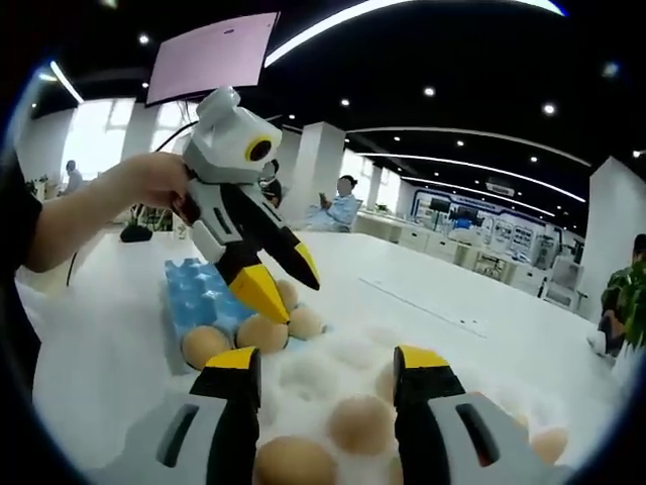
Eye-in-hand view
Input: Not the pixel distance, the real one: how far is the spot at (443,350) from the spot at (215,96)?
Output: 37.7 centimeters
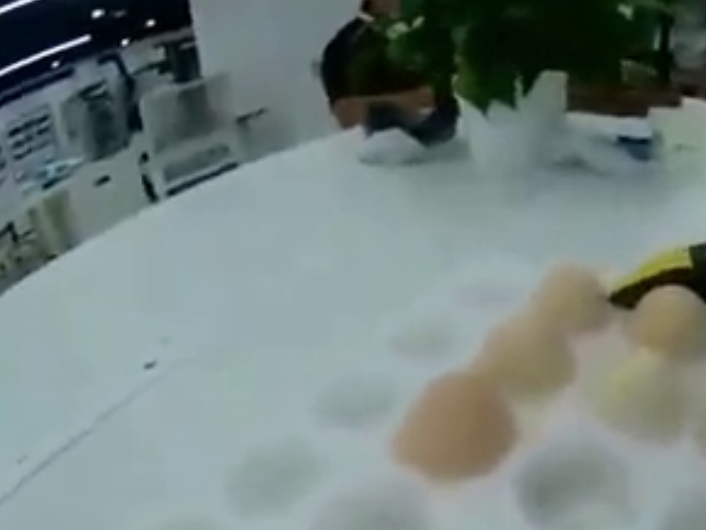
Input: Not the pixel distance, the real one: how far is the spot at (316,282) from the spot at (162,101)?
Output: 256.3 centimeters
